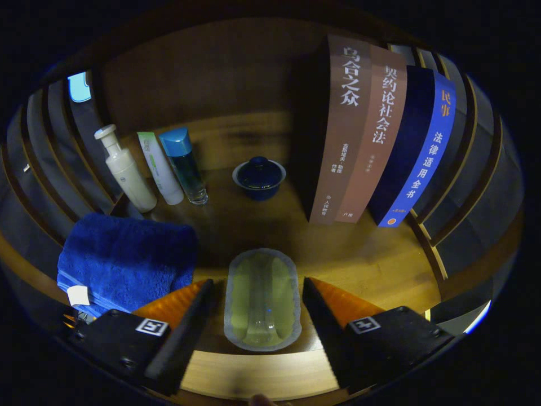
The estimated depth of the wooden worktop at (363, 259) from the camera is twenty centimetres.
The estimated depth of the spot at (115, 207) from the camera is twenty-six centimetres.
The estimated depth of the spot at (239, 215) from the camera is twenty-six centimetres.
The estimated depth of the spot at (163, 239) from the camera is sixteen centimetres.
